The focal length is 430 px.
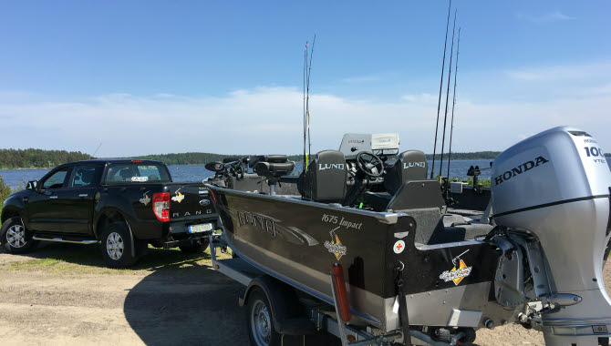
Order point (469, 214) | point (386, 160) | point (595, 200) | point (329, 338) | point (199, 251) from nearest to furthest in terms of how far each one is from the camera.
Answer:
1. point (595, 200)
2. point (329, 338)
3. point (469, 214)
4. point (386, 160)
5. point (199, 251)

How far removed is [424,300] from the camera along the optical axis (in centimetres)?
265

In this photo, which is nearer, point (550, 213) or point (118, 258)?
point (550, 213)

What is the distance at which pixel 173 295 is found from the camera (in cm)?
557

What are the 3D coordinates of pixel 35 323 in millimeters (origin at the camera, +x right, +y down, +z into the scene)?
(-2854, 1593, 4590)

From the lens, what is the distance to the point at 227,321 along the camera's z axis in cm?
470

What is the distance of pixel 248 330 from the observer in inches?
157

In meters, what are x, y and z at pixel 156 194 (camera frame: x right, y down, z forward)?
(-2.22, 0.32, 6.46)

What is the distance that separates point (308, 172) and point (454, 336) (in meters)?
2.46

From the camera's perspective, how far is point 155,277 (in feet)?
21.0

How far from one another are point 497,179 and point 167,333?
3.42m

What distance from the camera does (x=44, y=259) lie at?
24.9ft

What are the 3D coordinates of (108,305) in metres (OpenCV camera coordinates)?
(-2.35, 1.58, 5.18)

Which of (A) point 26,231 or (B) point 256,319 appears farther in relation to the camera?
(A) point 26,231

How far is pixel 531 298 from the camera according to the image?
109 inches

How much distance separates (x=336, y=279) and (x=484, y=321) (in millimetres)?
1040

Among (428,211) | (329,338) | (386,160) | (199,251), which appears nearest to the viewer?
(428,211)

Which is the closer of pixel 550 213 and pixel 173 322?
pixel 550 213

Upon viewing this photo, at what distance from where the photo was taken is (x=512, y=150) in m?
3.03

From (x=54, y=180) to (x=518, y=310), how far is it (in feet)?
25.7

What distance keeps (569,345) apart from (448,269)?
85 centimetres

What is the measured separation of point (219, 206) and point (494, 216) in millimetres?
3005

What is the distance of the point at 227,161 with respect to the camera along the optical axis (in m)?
6.43
